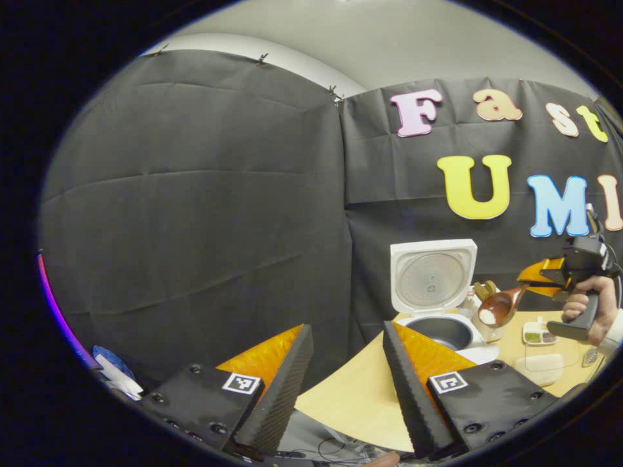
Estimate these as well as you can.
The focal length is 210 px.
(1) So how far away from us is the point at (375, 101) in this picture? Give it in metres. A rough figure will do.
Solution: 1.04
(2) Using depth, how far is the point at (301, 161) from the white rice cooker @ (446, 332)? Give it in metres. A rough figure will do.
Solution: 1.02
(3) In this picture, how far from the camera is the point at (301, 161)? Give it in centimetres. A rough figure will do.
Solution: 97
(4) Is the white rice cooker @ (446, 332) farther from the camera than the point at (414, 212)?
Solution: no
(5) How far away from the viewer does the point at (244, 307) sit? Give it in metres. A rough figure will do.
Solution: 0.72
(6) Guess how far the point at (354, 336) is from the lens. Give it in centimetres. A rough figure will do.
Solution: 115
